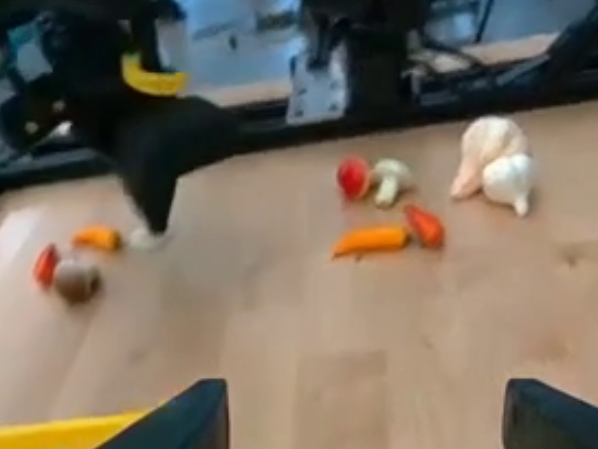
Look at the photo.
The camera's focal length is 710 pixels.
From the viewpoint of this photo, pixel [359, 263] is 46.3 cm away.
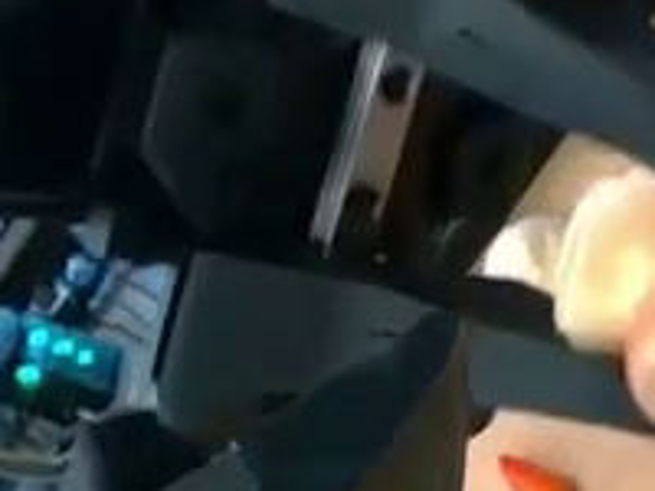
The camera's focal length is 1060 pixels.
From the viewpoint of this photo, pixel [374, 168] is 17.4 cm away.
